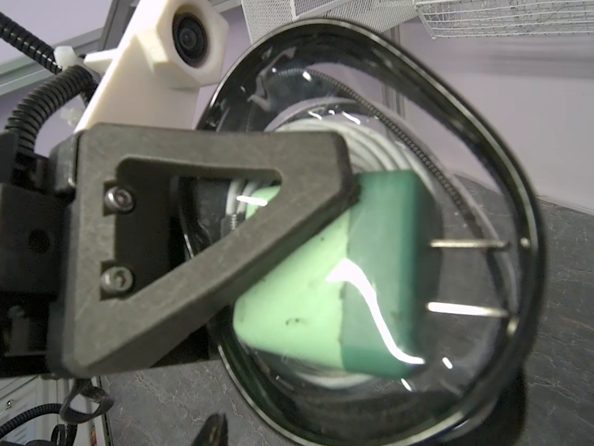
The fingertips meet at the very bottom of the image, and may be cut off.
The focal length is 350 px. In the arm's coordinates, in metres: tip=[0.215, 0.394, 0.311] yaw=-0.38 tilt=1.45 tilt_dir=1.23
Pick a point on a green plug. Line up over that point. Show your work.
Green plug: pixel (337, 284)
Where the gripper would land: (283, 437)
Error right in the picture ≈ 0.023 m
Error up in the picture ≈ 0.008 m
Picture right, in the arm's axes = (cos(yaw), sin(yaw)) = (cos(-0.38), sin(-0.38)) = (0.929, -0.371)
Picture up, in the arm's axes = (-sin(yaw), cos(yaw)) = (0.371, 0.929)
Move = error right × picture right + error up × picture up = 0.023 × (0.929, -0.371) + 0.008 × (0.371, 0.929) = (0.024, -0.001) m
Target = tip + move = (0.215, 0.394) + (0.024, -0.001) = (0.239, 0.393) m
Length of the move = √(0.024² + (-0.001)²) = 0.024 m
Lined up already (within 0.02 m)? 0.024 ≥ 0.02, so no
